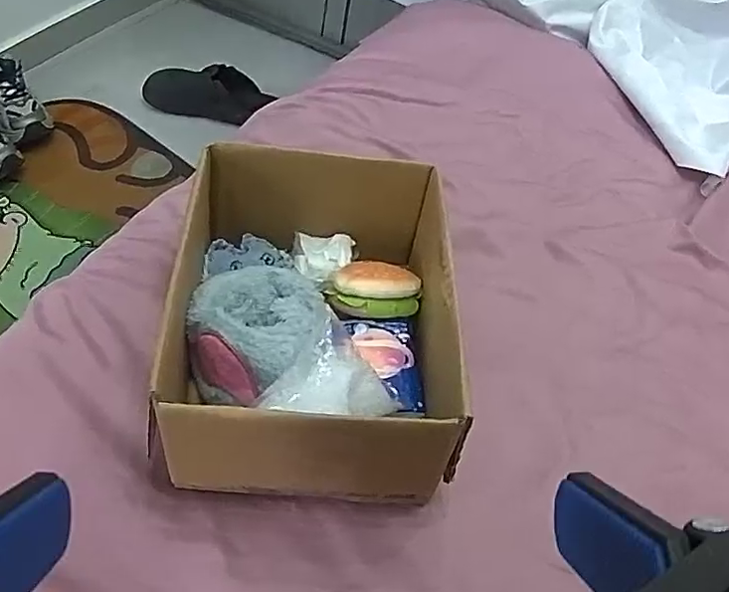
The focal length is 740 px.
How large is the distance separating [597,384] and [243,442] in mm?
253

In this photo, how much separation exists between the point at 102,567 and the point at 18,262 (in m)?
0.825

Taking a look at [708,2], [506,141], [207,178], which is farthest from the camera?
[708,2]

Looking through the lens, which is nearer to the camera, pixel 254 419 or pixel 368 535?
pixel 254 419

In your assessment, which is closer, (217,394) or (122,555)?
(122,555)

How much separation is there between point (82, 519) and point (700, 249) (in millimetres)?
519

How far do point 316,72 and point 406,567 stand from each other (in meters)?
1.322

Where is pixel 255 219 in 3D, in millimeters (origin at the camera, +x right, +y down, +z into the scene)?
(-74, -52, 498)

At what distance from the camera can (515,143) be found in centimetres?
66.0

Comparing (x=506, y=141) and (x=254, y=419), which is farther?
(x=506, y=141)

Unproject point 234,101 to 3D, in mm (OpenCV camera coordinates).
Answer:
(-239, -362, 1335)

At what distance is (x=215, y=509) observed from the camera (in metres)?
0.390

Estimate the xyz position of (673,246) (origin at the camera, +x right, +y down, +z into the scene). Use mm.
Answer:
(264, -42, 593)

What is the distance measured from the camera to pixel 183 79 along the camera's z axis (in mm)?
1362

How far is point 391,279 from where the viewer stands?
458mm

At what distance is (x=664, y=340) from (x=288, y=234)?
0.931 ft

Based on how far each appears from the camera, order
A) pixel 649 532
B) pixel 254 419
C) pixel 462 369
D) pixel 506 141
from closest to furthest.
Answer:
1. pixel 649 532
2. pixel 254 419
3. pixel 462 369
4. pixel 506 141

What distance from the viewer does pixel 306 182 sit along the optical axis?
1.569 ft

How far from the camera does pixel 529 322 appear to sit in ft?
1.682

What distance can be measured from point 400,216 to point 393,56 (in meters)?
0.304

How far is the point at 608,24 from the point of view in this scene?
802 mm

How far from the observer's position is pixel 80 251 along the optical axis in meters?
1.091

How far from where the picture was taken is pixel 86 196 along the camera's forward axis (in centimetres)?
117.4
